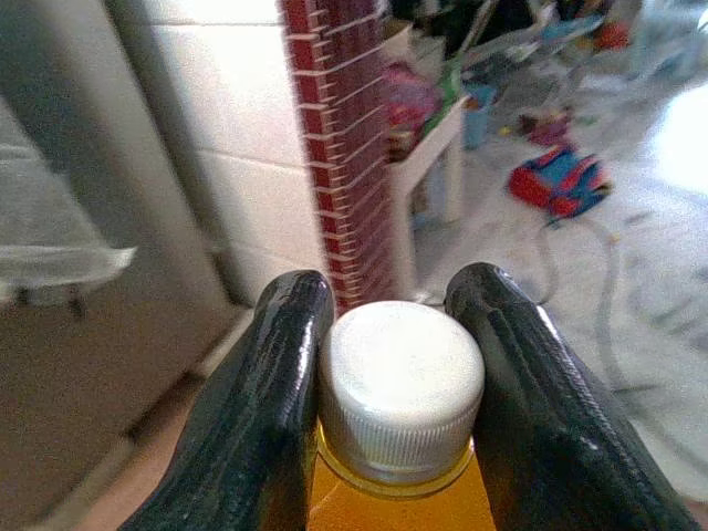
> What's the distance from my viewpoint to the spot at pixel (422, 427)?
64 millimeters
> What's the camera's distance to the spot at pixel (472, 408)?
68 millimeters
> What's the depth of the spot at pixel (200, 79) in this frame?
812 millimeters
